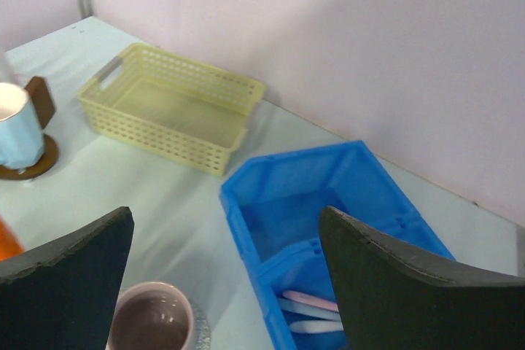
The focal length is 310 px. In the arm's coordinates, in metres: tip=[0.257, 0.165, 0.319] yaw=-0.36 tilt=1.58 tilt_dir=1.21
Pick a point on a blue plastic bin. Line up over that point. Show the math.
Blue plastic bin: at (351, 168)
Going straight down, the gripper lands at: (203, 349)
Gap right in the picture ≈ 0.236 m
Gap up in the picture ≈ 0.263 m
Picture right, in the arm's axes = (cos(yaw), sin(yaw)) = (cos(-0.36), sin(-0.36)) = (0.936, -0.352)
Picture up, in the arm's axes = (-sin(yaw), cos(yaw)) = (0.352, 0.936)
Move = gap right × picture right + gap up × picture up = 0.236 × (0.936, -0.352) + 0.263 × (0.352, 0.936) = (0.313, 0.163) m
New position = tip + move = (0.257, 0.165) + (0.313, 0.163) = (0.570, 0.328) m
Length of the move = √(0.313² + 0.163²) = 0.353 m
Lined up to begin with (within 0.02 m)? 0.353 ≥ 0.02, so no
